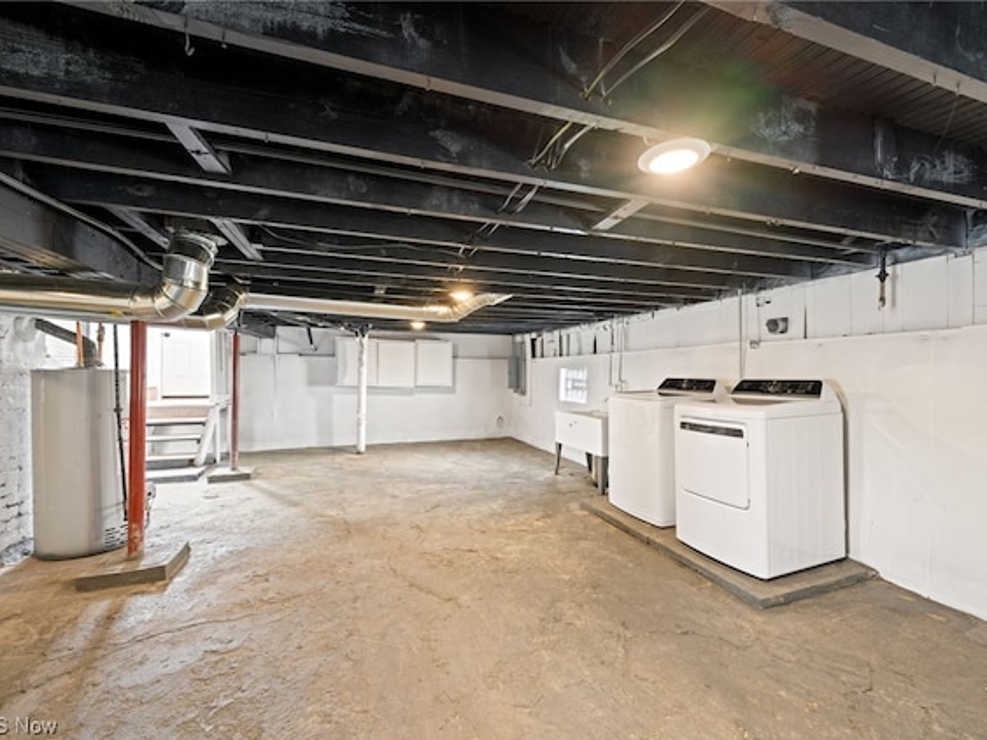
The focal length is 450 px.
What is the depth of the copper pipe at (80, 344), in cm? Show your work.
Endpoints: (80, 321), (80, 367)
Actual span ≈ 35.8 cm
Apparent span = 367 - 321 = 46 px
Distance from the camera = focal length * actual span / apparent span = 450 * 35.8 / 46 = 350.2 cm
